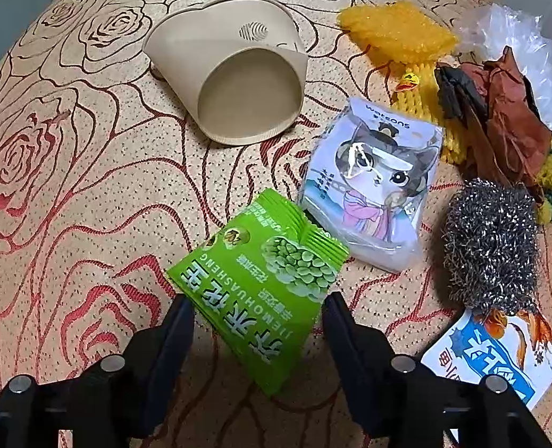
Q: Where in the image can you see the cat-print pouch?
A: column 373, row 187
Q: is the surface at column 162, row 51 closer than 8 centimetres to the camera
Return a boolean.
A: false
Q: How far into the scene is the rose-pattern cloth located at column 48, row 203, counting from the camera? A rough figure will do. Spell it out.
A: fourteen centimetres
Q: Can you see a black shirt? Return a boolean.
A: false
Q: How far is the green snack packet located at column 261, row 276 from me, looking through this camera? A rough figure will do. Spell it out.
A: eleven centimetres
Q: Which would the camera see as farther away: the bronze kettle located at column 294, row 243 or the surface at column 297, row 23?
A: not in this picture
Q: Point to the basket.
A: not in frame
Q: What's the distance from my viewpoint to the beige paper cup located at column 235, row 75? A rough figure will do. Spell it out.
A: thirteen centimetres
